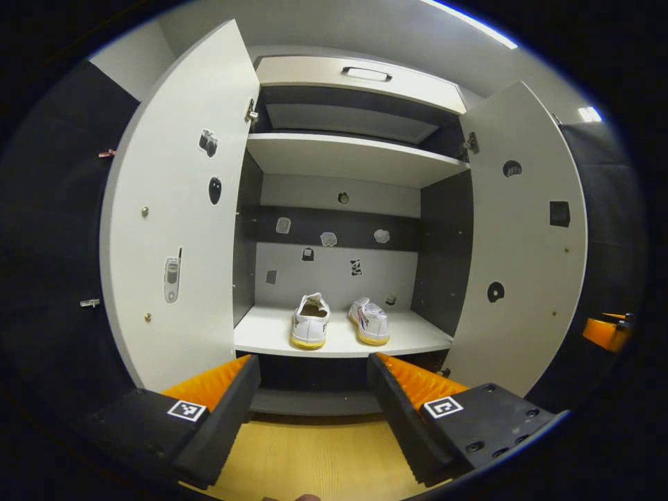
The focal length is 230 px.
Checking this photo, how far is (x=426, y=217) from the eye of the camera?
25.33 inches

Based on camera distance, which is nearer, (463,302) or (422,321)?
(463,302)

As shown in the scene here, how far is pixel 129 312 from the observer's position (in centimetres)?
10.8

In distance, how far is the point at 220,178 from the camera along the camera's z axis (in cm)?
27.3

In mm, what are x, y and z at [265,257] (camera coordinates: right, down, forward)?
(-204, 25, 642)

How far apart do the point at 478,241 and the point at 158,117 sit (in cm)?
52.7

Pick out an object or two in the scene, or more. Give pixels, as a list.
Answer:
- handle (364,73)

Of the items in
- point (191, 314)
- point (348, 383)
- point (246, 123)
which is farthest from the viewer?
point (348, 383)

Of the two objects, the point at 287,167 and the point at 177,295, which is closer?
the point at 177,295

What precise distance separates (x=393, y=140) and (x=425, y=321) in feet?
2.17

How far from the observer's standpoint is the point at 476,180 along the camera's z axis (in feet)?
1.24

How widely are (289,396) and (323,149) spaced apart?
66.6cm

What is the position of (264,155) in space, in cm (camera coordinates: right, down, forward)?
(-17.0, -27.3, 49.2)

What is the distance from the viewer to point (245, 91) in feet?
0.90

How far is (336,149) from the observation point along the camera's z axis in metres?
0.46

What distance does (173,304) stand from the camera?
0.577ft

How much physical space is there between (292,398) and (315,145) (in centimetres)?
66.7

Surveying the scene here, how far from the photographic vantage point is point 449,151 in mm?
481
